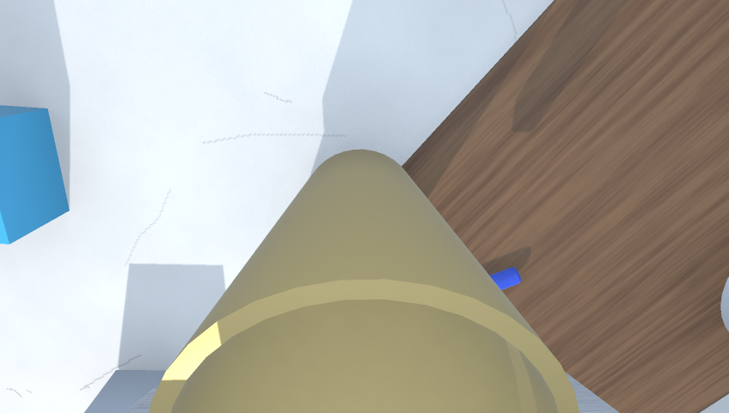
Operator: Need depth of the cup @ 364,342 from the camera. Measure in mm. Just the number.
Robot: 125
Operator: Need depth of the point at 534,59 from the camera. Measure in mm. Just the number.
Robot: 147
Operator: Need depth of the point at 243,391 from the camera. Measure in mm. Just the number.
Robot: 88
Operator: Need depth of the point at 722,391 from the camera. Measure in mm. Just the number.
Robot: 209
Operator: Need depth of the point at 624,290 from the camera. Measure in mm. Just the number.
Robot: 185
